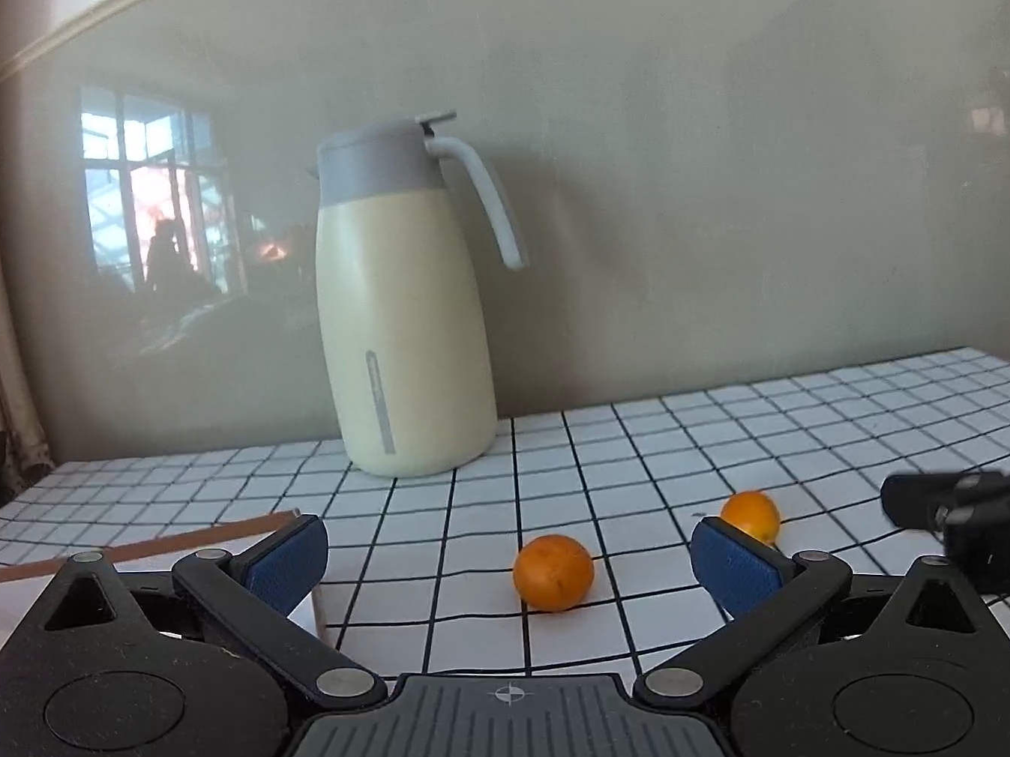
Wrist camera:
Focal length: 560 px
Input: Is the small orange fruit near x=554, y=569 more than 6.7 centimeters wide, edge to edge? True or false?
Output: False
